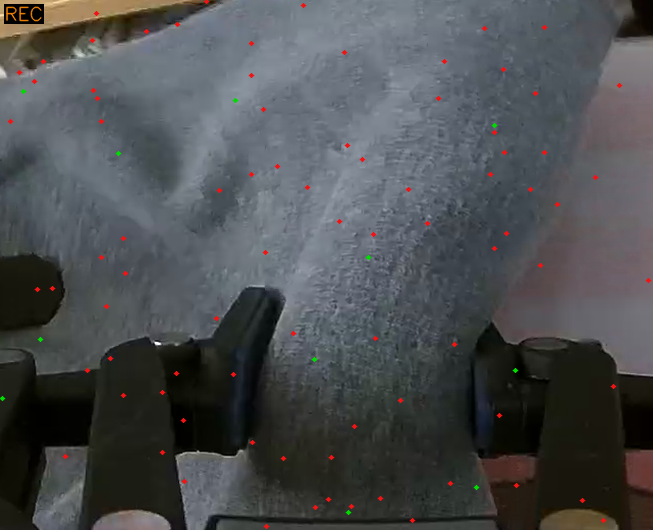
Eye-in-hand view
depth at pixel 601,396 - 8.2 cm.
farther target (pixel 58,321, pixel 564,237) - Pixel 564,237.
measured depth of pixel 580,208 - 21.1 cm.
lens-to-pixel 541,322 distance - 19.7 cm.
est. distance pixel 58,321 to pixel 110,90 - 5.6 cm.
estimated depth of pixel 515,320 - 20.1 cm.
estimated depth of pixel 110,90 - 17.3 cm.
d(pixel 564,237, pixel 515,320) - 2.8 cm.
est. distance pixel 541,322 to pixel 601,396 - 11.8 cm.
